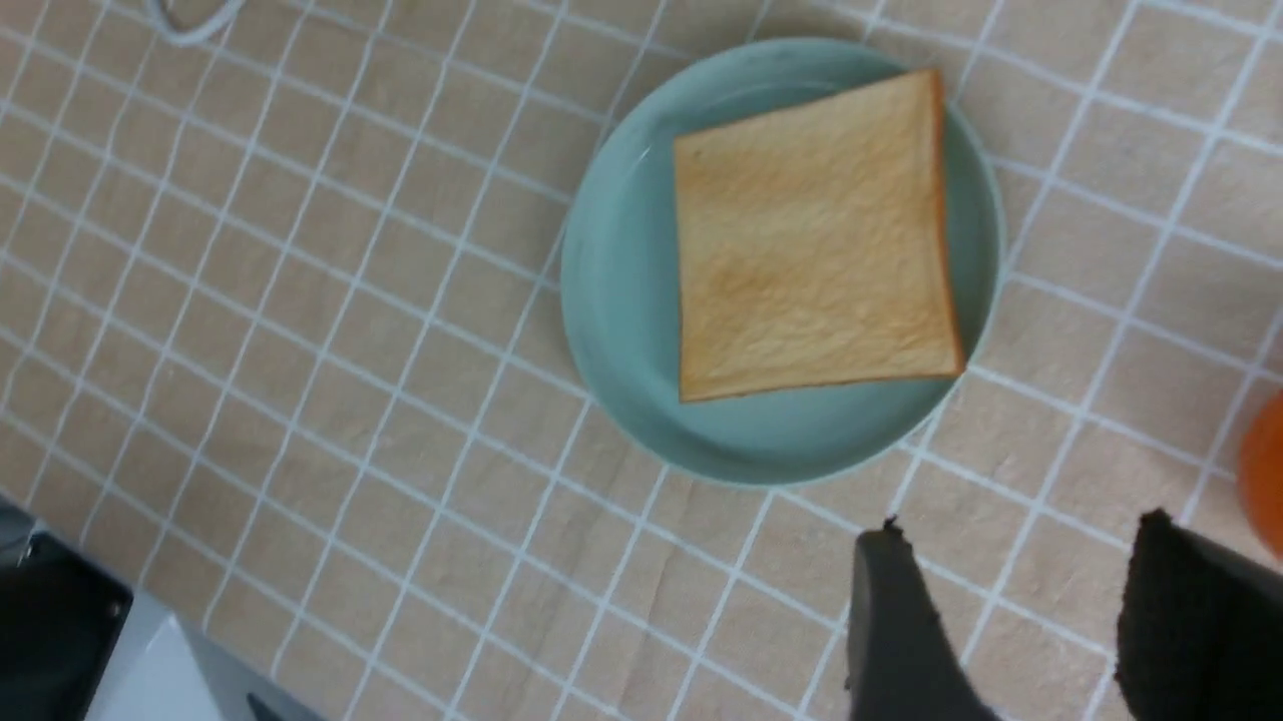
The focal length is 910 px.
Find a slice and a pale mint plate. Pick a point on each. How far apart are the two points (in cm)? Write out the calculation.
Slice: at (817, 298), depth ≈ 35.4 cm
Pale mint plate: at (786, 437), depth ≈ 38.8 cm
Gap across the image ≈ 5.7 cm
Depth gap = 38.8 - 35.4 = 3.4 cm
Distance = √(gap across the image² + depth gap²) = √(5.7² + 3.4²) = 6.6 cm
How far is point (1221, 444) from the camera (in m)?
0.341
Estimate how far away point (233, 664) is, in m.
0.477
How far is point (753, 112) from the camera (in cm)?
40.3
